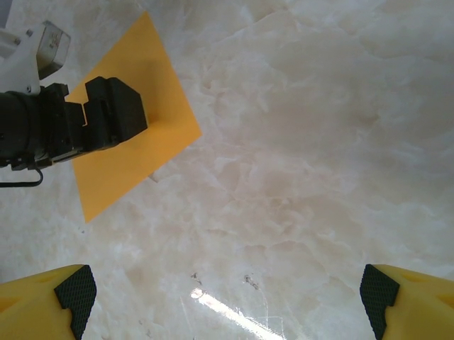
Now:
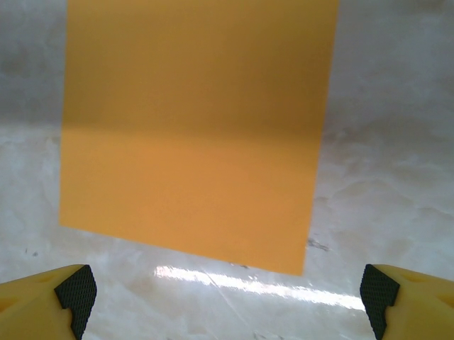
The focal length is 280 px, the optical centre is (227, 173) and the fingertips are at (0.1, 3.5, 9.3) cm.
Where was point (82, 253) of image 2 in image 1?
[108, 240]
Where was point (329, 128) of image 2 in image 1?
[277, 195]
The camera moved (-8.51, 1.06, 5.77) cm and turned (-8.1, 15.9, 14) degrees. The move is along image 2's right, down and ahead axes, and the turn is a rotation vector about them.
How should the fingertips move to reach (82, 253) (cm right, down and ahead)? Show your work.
In image 1: (108, 240)
Lens distortion: small
Without the rotation = (108, 240) rotated by (8.1, -15.9, -14) degrees = (27, 247)
Disparity in x = 27 - 82 = -55 px
Pixels from centre = 27 - 227 = -200 px
Depth = (focal length * move right - pixels from centre * move ahead) / disparity = (280 * (-8.51) - (-200) * 5.77) / (-55) = (-2382.8 - (-1154)) / (-55) = -1228.8 / (-55) = 22.3 cm
Right of the camera = (x - centre x) * depth / focal length = (82 - 227) * 22.3 / 280 = -11.5 cm
Down from the camera = (y - centre y) * depth / focal length = (253 - 173) * 22.3 / 280 = 6.4 cm
From the fingertips = (right, down, depth) - fingertips = (-11.5, 6.4, 22.3) - (0.1, 3.5, 9.3) = (-11.6, 2.9, 13.0) cm
Would closing now pinch that exact spot? no
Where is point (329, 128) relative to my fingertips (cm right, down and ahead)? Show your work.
In image 1: (277, 195)
Lens distortion: small
Without the rotation = (277, 195) rotated by (8.1, -15.9, -14) degrees = (198, 152)
Disparity in x = 198 - 329 = -131 px
Pixels from centre = 198 - 227 = -29 px
Depth = (focal length * move right - pixels from centre * move ahead) / disparity = (280 * (-8.51) - (-29) * 5.77) / (-131) = (-2382.8 - (-167.33)) / (-131) = -2215.47 / (-131) = 16.9 cm
Right of the camera = (x - centre x) * depth / focal length = (329 - 227) * 16.9 / 280 = 6.2 cm
Down from the camera = (y - centre y) * depth / focal length = (128 - 173) * 16.9 / 280 = -2.7 cm
From the fingertips = (right, down, depth) - fingertips = (6.2, -2.7, 16.9) - (0.1, 3.5, 9.3) = (6.1, -6.2, 7.6) cm
Would closing now pinch that exact spot? no
